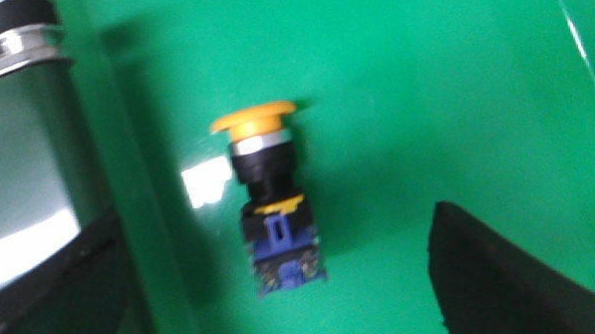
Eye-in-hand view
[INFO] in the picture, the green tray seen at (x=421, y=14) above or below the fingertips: Above.
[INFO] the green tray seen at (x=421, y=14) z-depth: 0.248 meters.
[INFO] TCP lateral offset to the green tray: Right 0.071 meters.
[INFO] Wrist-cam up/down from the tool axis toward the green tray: Up.
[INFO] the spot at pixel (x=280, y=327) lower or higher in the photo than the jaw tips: Lower.
